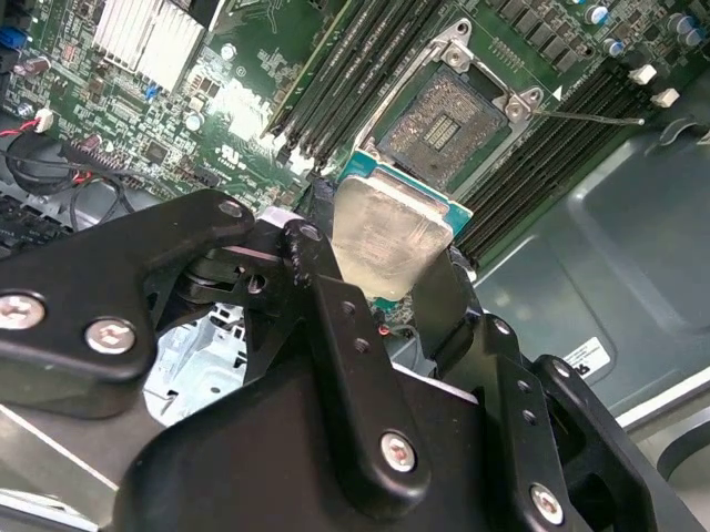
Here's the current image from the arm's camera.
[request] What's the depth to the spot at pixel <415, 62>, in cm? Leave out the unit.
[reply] 23.5
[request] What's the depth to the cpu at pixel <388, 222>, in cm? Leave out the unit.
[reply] 14.4
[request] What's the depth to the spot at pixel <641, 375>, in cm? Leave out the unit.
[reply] 17.7
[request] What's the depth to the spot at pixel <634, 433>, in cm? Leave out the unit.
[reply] 17.4
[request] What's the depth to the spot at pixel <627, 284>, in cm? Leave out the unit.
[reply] 21.2
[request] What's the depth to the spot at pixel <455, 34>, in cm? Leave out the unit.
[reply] 22.7
